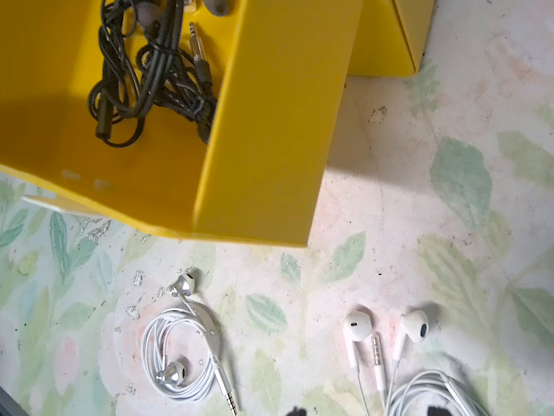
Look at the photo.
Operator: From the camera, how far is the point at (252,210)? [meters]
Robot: roughly 0.107 m
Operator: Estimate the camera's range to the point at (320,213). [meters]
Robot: roughly 0.225 m
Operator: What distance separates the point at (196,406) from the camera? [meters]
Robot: roughly 0.252 m
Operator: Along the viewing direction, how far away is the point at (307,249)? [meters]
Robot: roughly 0.225 m
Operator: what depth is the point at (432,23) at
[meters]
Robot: roughly 0.204 m
